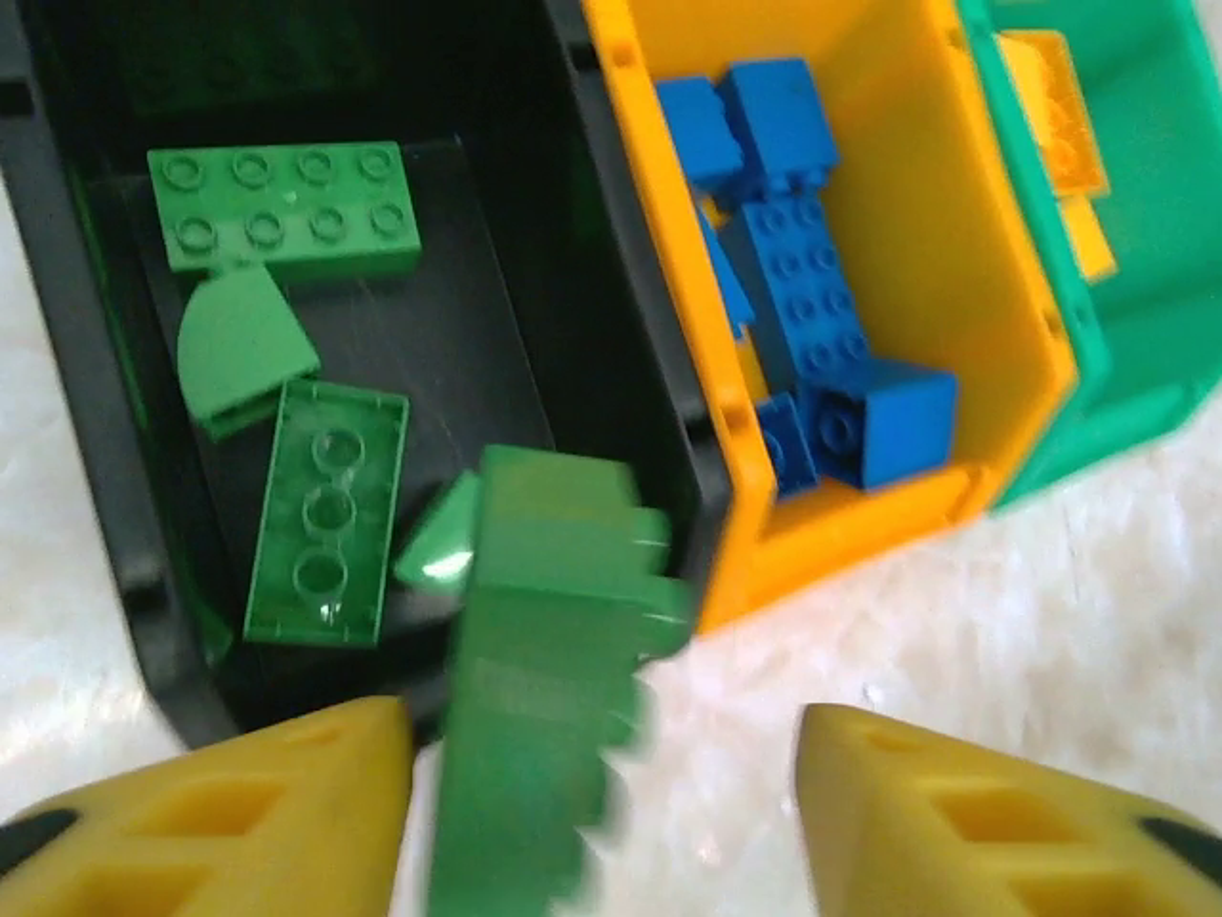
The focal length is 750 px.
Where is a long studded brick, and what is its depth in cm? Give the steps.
Location: (285, 209)
Opposite edges: (161, 219), (411, 209)
Span in pixels = sqrt((411 - 161)^2 + (219 - 209)^2) = 250 px
True span: about 6.2 cm
Distance from the camera = focal length * true span / span in pixels = 750 * 6.2 / 250 = 18.6 cm
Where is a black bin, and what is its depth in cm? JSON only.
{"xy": [84, 400], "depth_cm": 12.6}
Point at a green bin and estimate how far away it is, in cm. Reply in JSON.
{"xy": [1127, 365], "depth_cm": 31.0}
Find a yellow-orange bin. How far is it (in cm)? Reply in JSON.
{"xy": [917, 209], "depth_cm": 23.6}
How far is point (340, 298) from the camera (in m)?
0.22
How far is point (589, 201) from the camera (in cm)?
17.5
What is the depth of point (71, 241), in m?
0.13
